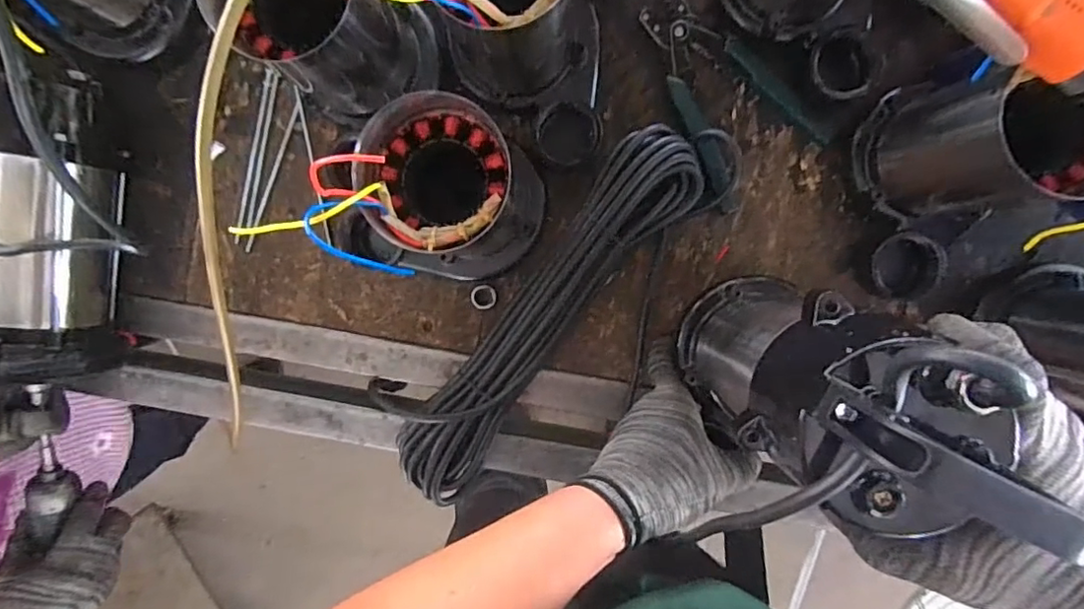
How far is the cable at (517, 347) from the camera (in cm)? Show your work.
Edges: (686, 138), (408, 478)
Real span ≈ 37.1 cm
Span in the image = √((686 − 408)² + (478 − 138)²) = 439 px
Focal length ≈ 570 px
Distance from the camera = focal length × real span ÷ span in the image = 570 × 37.1 ÷ 439 = 48.2 cm
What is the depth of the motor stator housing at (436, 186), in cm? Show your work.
Edges: (351, 187), (545, 187)
Real span ≈ 14.3 cm
Span in the image = 545 − 351 = 194 px
Distance from the camera = focal length × real span ÷ span in the image = 570 × 14.3 ÷ 194 = 42.0 cm
